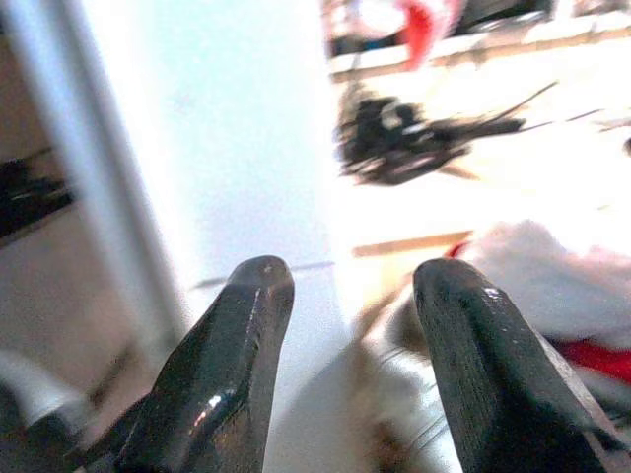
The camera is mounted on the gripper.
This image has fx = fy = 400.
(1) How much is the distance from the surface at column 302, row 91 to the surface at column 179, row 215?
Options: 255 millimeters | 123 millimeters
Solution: 123 millimeters
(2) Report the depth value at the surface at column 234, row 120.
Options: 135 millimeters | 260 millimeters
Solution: 260 millimeters
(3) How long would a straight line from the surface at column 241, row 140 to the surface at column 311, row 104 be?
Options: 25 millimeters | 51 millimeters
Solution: 51 millimeters
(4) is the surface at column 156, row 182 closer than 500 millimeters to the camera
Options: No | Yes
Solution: Yes
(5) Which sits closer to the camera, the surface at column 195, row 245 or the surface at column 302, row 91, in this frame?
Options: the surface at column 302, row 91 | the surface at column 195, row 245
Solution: the surface at column 302, row 91
